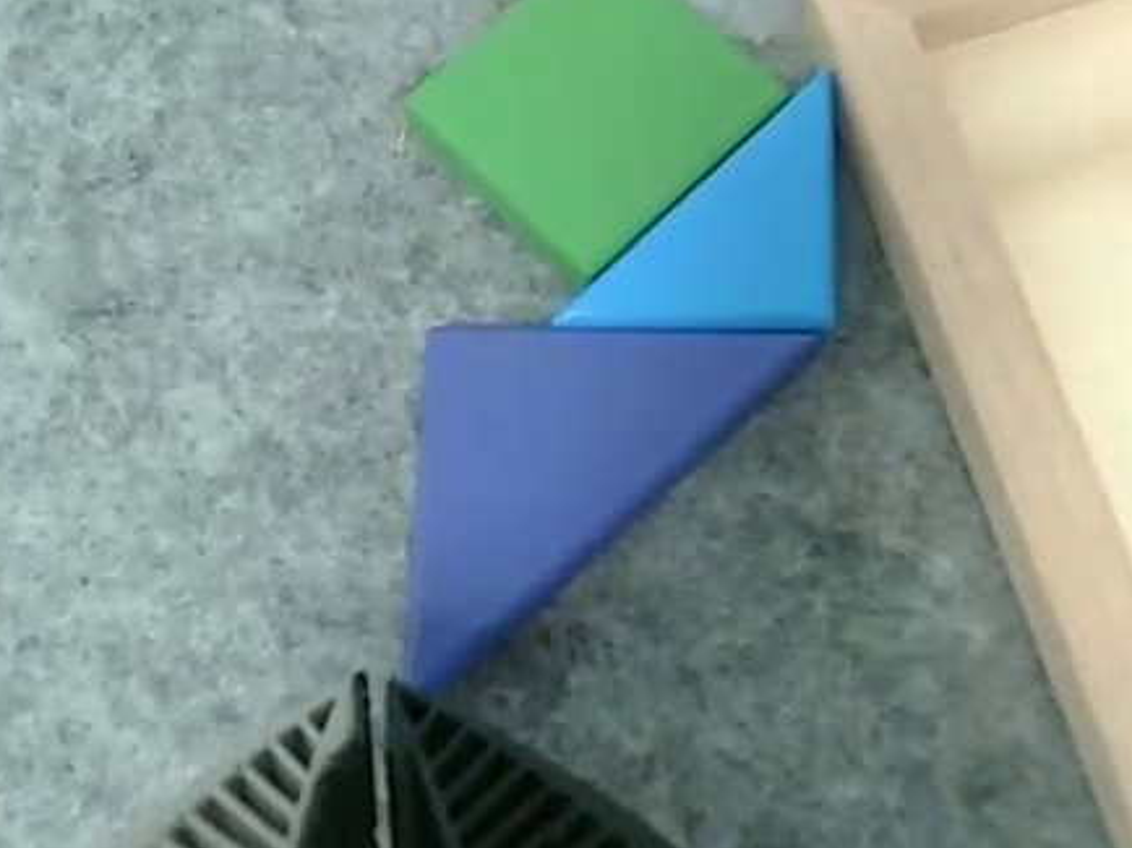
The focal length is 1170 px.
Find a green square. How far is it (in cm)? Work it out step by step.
Location: (590, 100)
Edges: (488, 197), (690, 9)
Size in pixels = sqrt((690 - 488)^2 + (197 - 9)^2) = 276 px
Actual size ≈ 3.6 cm
Depth = focal length * actual size / size in pixels = 1170 * 3.6 / 276 = 15.3 cm
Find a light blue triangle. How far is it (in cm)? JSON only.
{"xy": [744, 238], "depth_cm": 14.2}
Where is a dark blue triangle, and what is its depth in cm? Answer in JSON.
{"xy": [562, 457], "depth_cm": 13.9}
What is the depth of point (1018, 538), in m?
0.131
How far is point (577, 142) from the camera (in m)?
0.148
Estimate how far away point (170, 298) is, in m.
0.160
